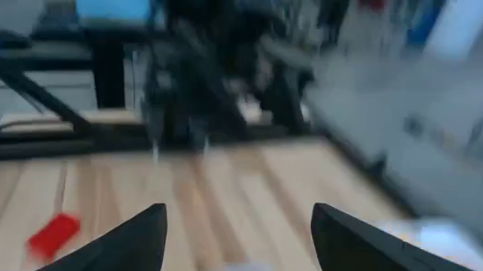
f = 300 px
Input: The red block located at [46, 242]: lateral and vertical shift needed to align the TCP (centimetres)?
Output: left: 22.9, then down: 17.3
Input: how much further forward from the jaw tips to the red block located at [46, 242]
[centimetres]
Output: 23.0
